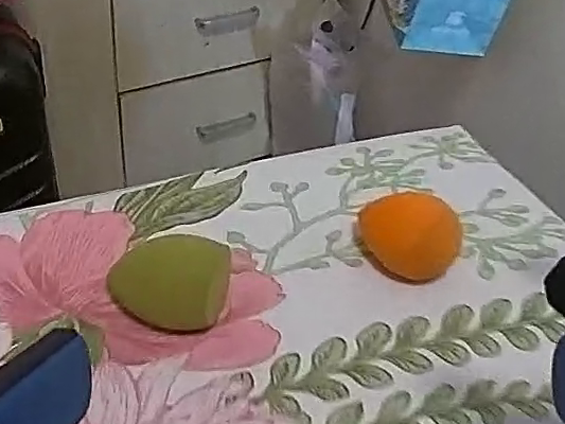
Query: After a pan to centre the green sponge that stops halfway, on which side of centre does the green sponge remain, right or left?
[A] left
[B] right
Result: [A] left
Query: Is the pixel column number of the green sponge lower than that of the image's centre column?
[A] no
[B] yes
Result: [B] yes
